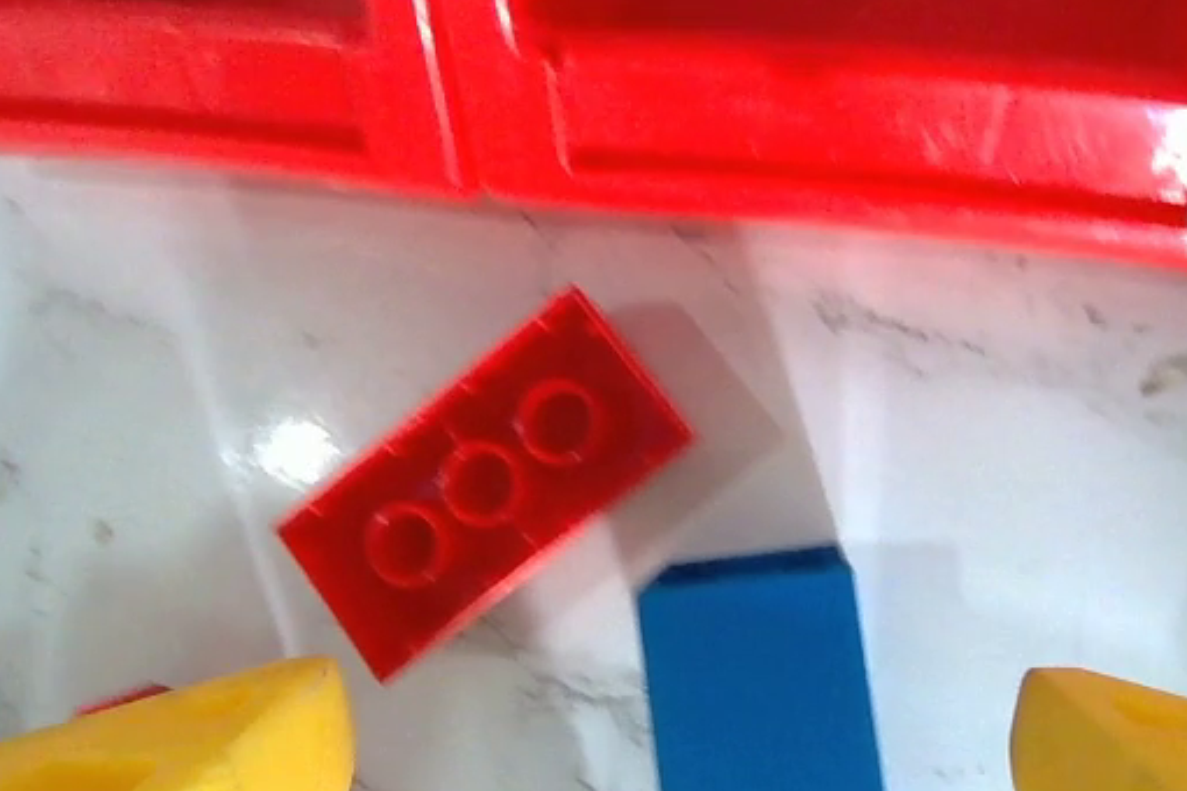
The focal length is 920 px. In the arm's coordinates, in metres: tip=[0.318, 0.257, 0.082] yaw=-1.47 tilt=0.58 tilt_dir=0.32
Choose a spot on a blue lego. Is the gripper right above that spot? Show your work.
Blue lego: at (757, 675)
Where the gripper would land: (720, 649)
Offset right in the picture ≈ 0.005 m
Offset up in the picture ≈ -0.003 m
Picture right, in the arm's axes = (cos(yaw), sin(yaw)) = (cos(-1.47), sin(-1.47)) = (0.101, -0.995)
Picture up, in the arm's axes = (-sin(yaw), cos(yaw)) = (0.995, 0.101)
Move = offset right × picture right + offset up × picture up = 0.005 × (0.101, -0.995) + (-0.003) × (0.995, 0.101) = (-0.002, -0.005) m
Target = tip + move = (0.318, 0.257) + (-0.002, -0.005) = (0.316, 0.252) m
Distance to move = √((-0.002)² + (-0.005)²) = 0.005 m
Lined up (within 0.02 m)? 0.005 < 0.02, so yes
